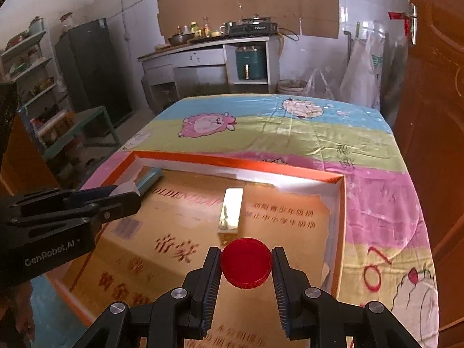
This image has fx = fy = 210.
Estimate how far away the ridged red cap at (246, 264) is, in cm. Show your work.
Actual size ≈ 3.0 cm
Opposite edges: (246, 237), (246, 289)
Size in pixels = 289 - 237 = 52 px
Distance from the camera = focal length * actual size / size in pixels = 210 * 3.0 / 52 = 12.1 cm
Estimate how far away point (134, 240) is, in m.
0.205
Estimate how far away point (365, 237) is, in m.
0.189
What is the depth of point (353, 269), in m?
0.168
